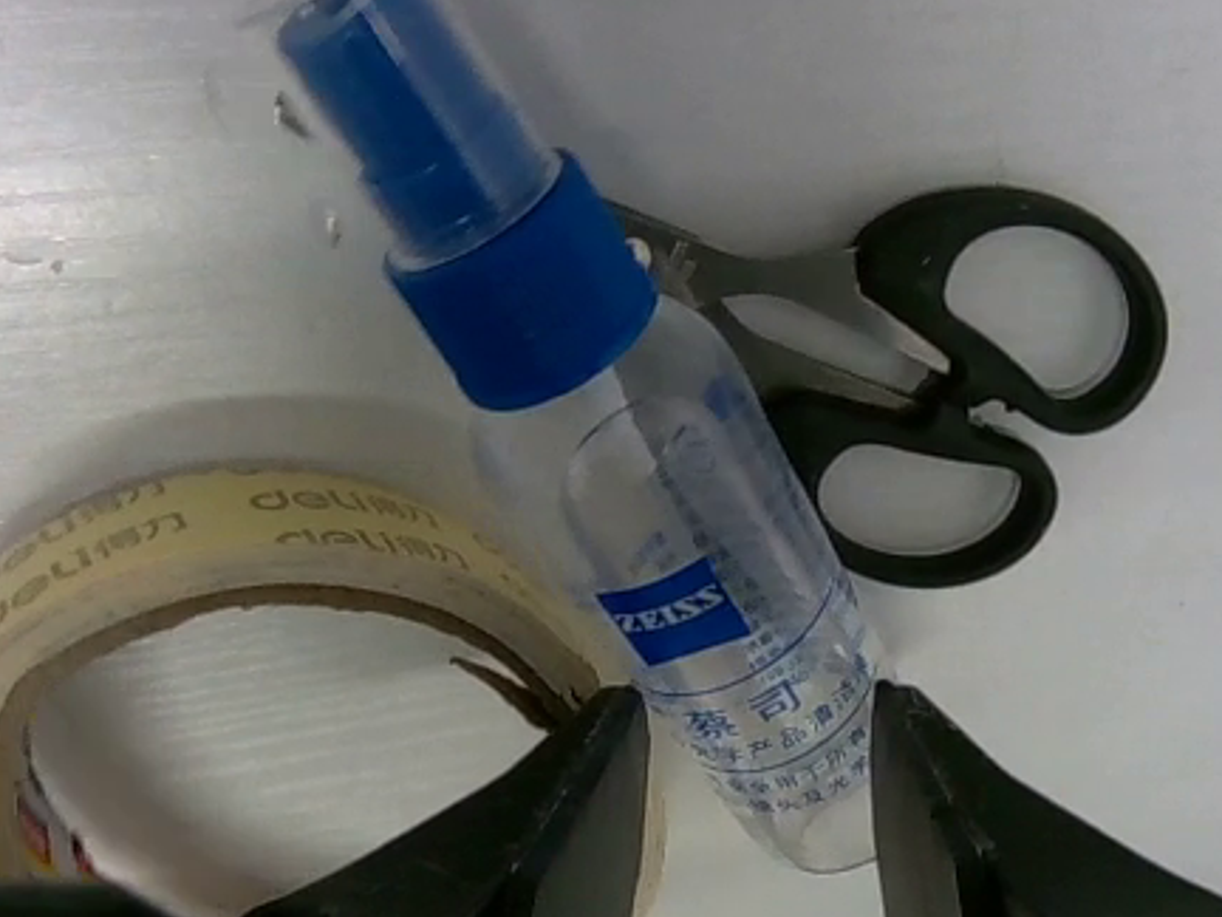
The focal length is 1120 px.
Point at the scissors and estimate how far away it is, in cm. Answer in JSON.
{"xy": [827, 411], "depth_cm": 14.6}
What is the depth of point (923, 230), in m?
0.137
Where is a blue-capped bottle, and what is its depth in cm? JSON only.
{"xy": [632, 462], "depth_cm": 11.7}
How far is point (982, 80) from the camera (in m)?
0.131
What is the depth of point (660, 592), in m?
0.124
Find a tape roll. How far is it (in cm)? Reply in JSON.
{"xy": [148, 556], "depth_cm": 11.7}
